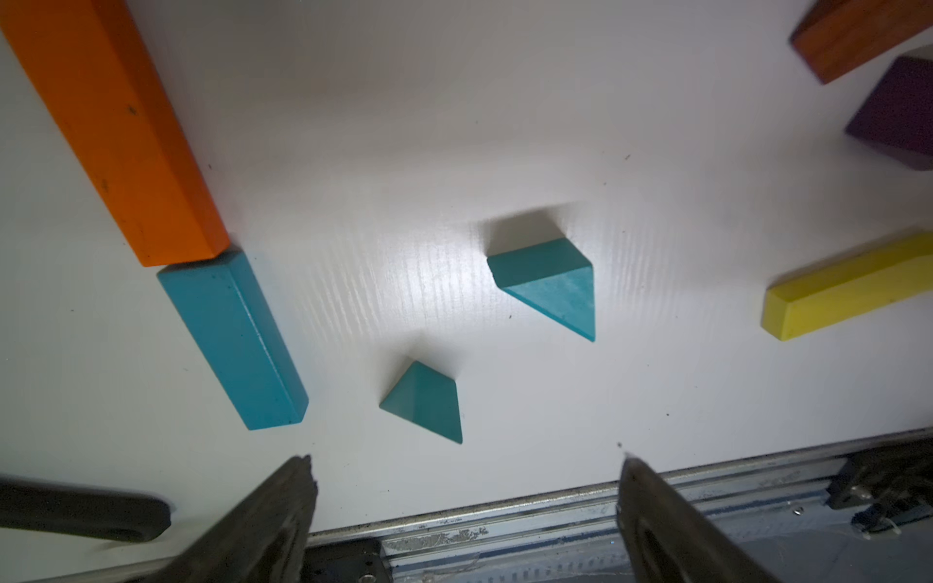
**What depth would a depth sensor at the camera report for the teal bar near (232,338), in m? Tell me briefly.**
0.148 m or so.

**to get to the orange bar near (115,127), which way does the gripper go and how far on each axis
(Unit: m) Answer in a sentence.**
It needs 0.115 m left, 0.085 m up and 0.056 m forward.

**I'm trying to aim at the teal bar near (232,338) — tell me the sideways and up/down shift. (Unit: m) Reply in plain English.**
0.106 m left and 0.003 m up to line up with the teal bar near (232,338).

